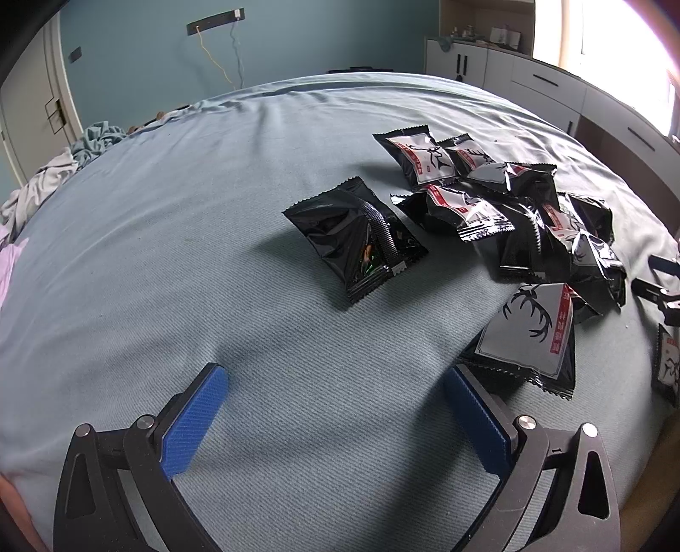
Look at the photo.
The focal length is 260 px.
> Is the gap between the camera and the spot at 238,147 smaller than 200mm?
no
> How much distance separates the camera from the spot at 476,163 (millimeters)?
197mm
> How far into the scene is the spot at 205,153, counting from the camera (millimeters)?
267mm
